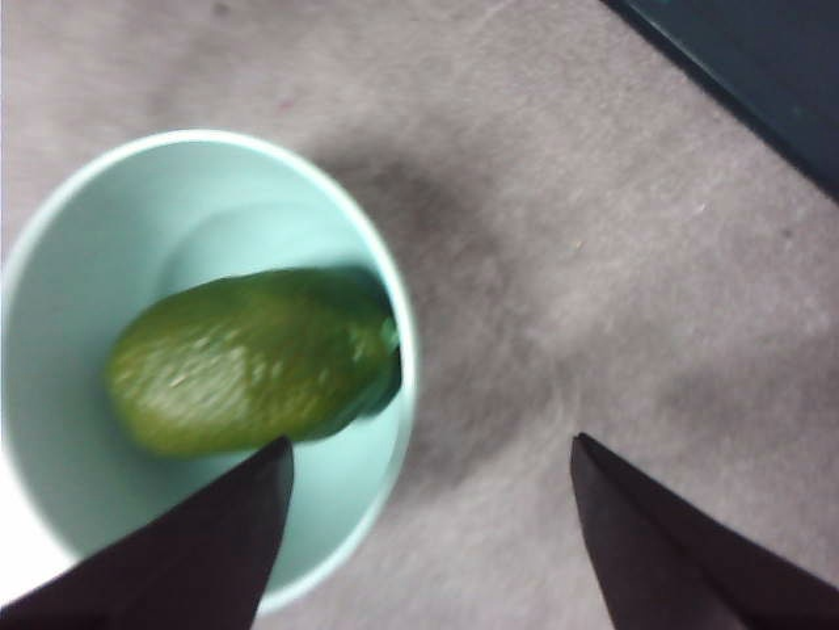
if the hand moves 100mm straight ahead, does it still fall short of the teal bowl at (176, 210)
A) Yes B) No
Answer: B
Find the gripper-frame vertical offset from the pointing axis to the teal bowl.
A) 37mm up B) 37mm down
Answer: A
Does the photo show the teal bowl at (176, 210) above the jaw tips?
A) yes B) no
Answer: A
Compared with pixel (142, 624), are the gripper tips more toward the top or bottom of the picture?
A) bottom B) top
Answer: B
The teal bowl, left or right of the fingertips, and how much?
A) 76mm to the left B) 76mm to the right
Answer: A
